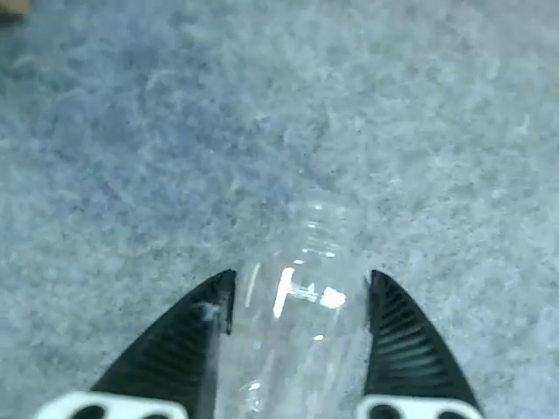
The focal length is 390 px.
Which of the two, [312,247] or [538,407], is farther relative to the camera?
[538,407]

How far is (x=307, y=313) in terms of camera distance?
0.459 feet

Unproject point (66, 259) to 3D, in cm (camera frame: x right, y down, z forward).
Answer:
(-7.4, 1.7, 13.1)

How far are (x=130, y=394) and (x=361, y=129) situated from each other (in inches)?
4.08

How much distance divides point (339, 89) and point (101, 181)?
83 mm

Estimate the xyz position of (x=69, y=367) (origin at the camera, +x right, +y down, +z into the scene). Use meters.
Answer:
(-0.078, 0.056, 0.140)

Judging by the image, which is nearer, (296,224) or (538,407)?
(296,224)

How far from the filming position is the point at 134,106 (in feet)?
0.41

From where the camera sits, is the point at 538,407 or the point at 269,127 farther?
the point at 538,407

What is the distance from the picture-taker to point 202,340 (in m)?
0.09

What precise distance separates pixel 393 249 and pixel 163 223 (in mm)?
84

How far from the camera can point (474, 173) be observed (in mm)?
147

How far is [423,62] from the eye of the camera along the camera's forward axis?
13.5 centimetres

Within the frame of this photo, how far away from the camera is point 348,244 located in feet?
0.47

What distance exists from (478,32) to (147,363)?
0.14m

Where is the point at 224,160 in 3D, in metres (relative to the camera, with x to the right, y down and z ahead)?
(-0.022, -0.017, 0.131)

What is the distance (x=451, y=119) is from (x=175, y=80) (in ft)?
0.31

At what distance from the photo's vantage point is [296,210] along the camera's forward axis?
13.9cm

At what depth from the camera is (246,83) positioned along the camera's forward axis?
12.7cm

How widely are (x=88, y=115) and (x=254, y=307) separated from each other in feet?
0.27

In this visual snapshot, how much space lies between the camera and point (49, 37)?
0.12 m
